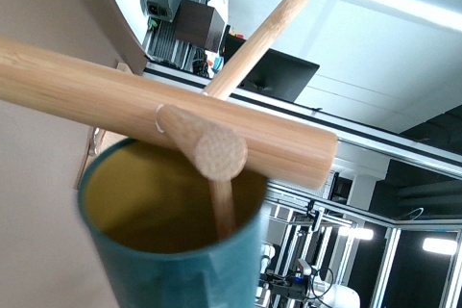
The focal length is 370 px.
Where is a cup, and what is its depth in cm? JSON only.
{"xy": [145, 209], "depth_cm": 19.9}
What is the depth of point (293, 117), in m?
0.767
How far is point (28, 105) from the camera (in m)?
0.141
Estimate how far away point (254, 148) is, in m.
0.136
